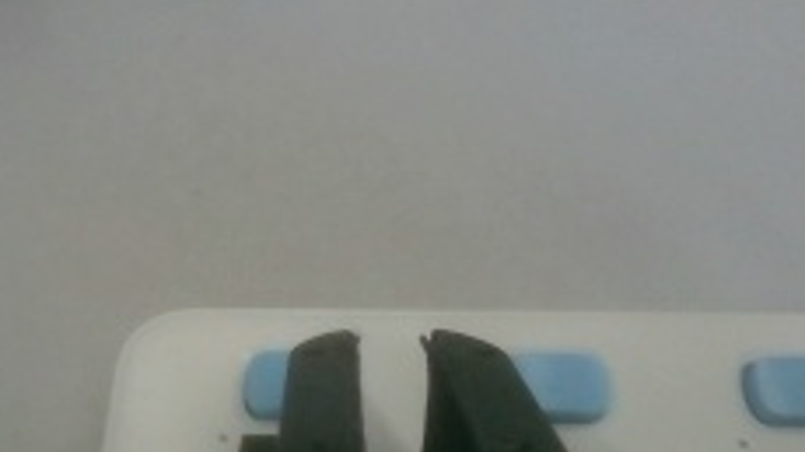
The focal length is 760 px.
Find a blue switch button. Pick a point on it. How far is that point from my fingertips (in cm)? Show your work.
Where the fingertips would meet: pixel (384, 387), depth ~ 11.2 cm
Blue switch button: pixel (561, 383), depth ~ 12.6 cm
Ahead = object depth - fingertip depth = 12.6 - 11.2 = 1.4 cm
Right of the fingertips ~ 3.1 cm
Down from the fingertips ~ 0.0 cm
Distance = sqrt(ahead**2 + right**2 + down**2) = sqrt(1.4**2 + 3.1**2 + 0.0**2) = 3.4 cm
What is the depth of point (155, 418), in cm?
12.8
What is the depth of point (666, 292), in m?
0.17
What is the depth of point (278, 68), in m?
0.20
